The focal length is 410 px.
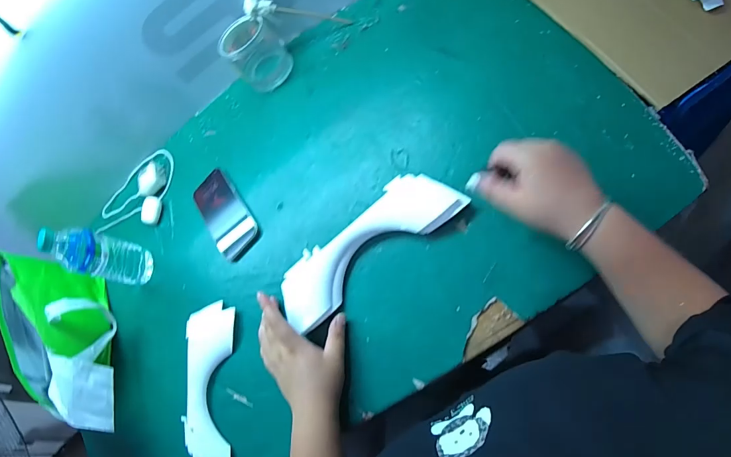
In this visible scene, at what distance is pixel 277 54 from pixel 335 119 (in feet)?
0.603

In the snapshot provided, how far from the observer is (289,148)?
604 mm

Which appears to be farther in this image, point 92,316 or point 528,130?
point 92,316

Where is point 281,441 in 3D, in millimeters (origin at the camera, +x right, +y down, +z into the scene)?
(-129, 287, 499)

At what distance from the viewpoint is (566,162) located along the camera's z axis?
0.351 m

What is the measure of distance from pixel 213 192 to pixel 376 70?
0.315 m

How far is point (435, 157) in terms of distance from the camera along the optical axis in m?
0.513

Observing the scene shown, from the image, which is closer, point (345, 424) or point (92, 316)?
point (345, 424)

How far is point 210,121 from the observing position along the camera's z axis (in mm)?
688

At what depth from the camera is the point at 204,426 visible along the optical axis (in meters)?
0.516

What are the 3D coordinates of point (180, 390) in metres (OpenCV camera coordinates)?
(-0.297, 0.239, 0.547)

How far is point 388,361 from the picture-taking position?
46.5cm

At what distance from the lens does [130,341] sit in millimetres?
624

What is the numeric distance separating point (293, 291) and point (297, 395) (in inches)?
5.04

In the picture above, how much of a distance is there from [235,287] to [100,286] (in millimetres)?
368

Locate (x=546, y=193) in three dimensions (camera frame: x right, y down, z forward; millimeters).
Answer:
(165, -34, 347)

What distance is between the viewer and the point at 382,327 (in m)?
0.479

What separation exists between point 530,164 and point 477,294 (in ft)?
0.562

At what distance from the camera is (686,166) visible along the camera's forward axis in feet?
1.268

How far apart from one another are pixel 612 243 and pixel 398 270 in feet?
0.817
